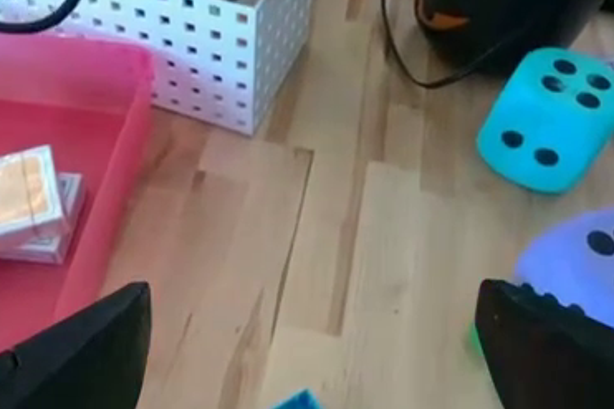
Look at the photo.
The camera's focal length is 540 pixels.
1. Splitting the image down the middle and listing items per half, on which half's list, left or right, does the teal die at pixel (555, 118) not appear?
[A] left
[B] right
A
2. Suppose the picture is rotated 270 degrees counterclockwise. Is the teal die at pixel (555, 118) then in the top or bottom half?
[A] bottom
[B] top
A
